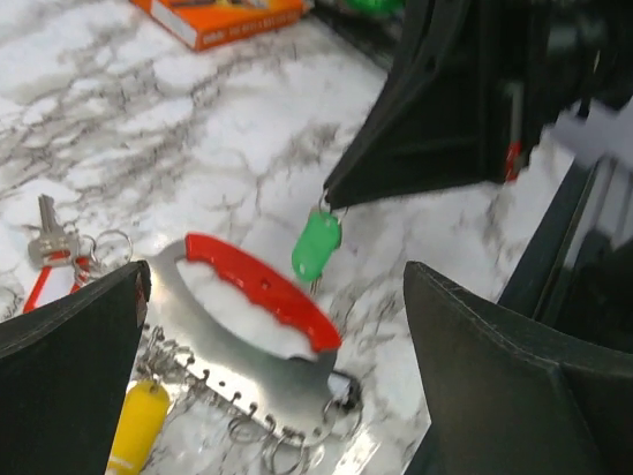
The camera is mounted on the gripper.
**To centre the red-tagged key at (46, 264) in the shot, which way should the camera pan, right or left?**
Left

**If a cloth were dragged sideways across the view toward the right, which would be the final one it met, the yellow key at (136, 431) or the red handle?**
The red handle

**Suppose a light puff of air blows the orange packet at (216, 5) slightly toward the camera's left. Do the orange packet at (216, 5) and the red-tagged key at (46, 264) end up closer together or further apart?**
Closer together

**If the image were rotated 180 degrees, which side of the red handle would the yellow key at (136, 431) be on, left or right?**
Right

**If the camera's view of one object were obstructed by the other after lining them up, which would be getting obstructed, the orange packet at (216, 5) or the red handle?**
The orange packet

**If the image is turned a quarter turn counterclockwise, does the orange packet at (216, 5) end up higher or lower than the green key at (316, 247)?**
Lower

